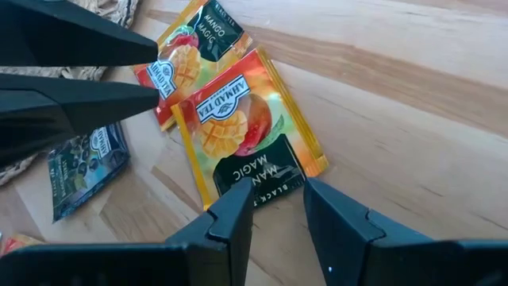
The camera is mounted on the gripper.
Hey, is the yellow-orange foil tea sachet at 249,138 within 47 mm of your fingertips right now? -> Yes.
